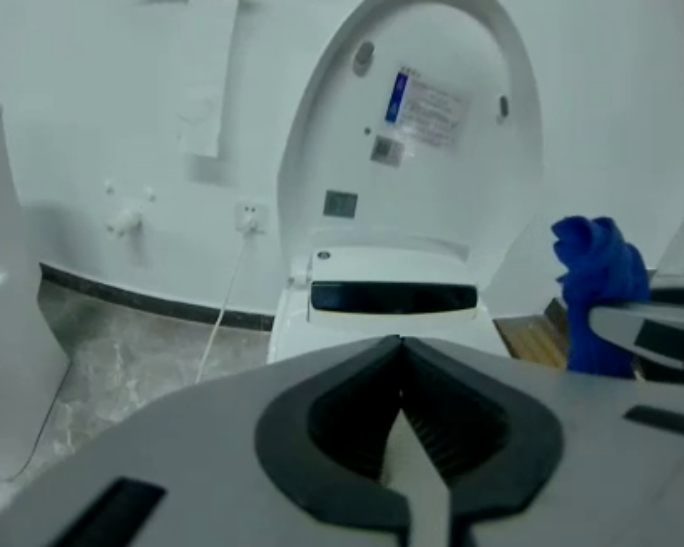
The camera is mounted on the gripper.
**Estimate the distance between the camera and the point at (263, 233). I need it in cm. A rough figure will do. Digits only.**
66

**Does this frame include the cloth? Reply YES or NO.**
YES

